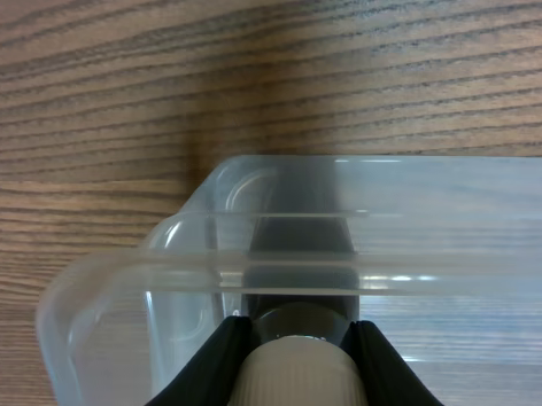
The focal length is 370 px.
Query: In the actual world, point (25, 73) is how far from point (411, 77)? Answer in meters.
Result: It comes to 0.154 meters.
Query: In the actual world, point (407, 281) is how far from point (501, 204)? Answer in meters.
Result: It comes to 0.055 meters.
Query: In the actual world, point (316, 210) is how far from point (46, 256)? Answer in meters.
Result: It comes to 0.136 meters.
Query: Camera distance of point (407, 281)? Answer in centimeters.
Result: Close to 17.7 centimeters.
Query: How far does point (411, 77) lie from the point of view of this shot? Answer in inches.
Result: Roughly 5.6 inches.
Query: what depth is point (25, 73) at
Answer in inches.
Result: The camera is 6.2 inches from point (25, 73).
